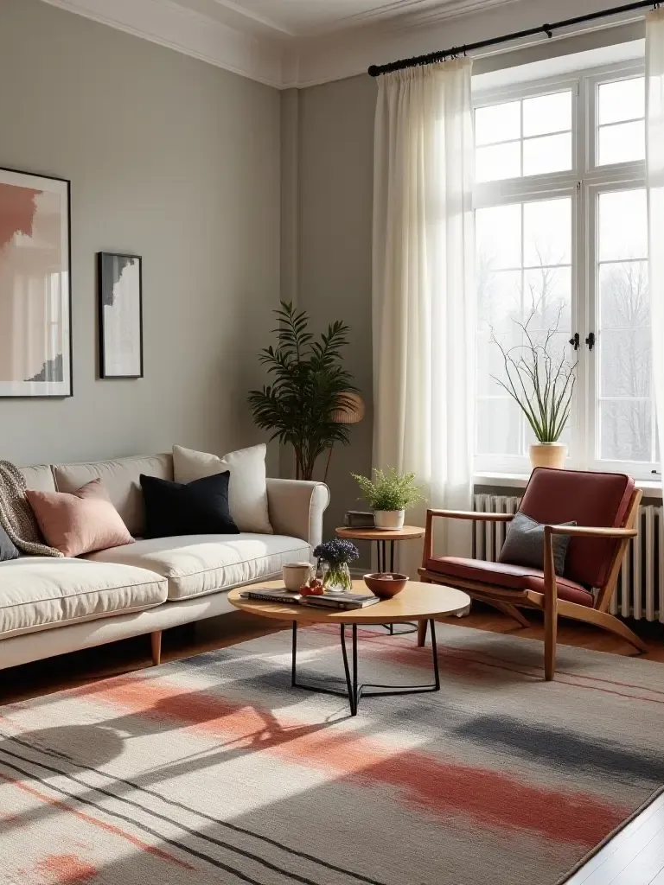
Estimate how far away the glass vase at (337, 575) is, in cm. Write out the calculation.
Edge pixels: (337, 563), (337, 591)
Actual size: about 10.6 cm
Size in pixels = 591 - 563 = 28 px
Focal length: about 980 px
Depth = focal length * actual size / size in pixels = 980 * 10.6 / 28 = 371.0 cm
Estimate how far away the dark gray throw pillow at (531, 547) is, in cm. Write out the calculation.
Edge pixels: (505, 536), (567, 550)
Actual size: about 28.1 cm
Size in pixels = sqrt((567 - 505)^2 + (550 - 536)^2) = 64 px
Depth = focal length * actual size / size in pixels = 980 * 28.1 / 64 = 430.3 cm
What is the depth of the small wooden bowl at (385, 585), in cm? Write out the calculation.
Edge pixels: (363, 581), (408, 579)
Actual size: about 16.6 cm
Size in pixels = sqrt((408 - 363)^2 + (581 - 579)^2) = 45 px
Depth = focal length * actual size / size in pixels = 980 * 16.6 / 45 = 361.5 cm
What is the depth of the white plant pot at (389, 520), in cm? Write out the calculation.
Edge pixels: (374, 520), (404, 520)
Actual size: about 15.4 cm
Size in pixels = 404 - 374 = 30 px
Depth = focal length * actual size / size in pixels = 980 * 15.4 / 30 = 503.1 cm
